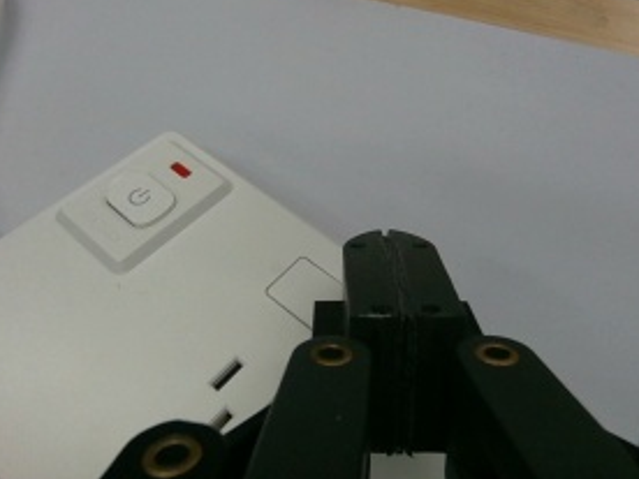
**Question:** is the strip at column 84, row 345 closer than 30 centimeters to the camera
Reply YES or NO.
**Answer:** YES.

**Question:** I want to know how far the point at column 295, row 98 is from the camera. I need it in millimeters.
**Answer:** 197 millimeters.

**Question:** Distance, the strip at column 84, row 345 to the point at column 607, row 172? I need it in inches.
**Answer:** 6.8 inches.

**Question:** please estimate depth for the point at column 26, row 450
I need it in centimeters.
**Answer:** 10.0 centimeters.

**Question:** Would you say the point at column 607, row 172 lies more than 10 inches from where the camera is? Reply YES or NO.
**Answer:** NO.

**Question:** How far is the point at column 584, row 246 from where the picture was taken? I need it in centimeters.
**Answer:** 15.7 centimeters.

